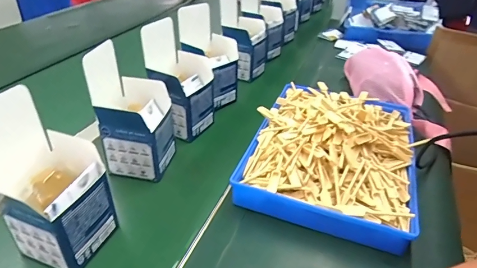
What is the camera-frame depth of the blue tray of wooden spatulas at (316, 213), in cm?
53.9
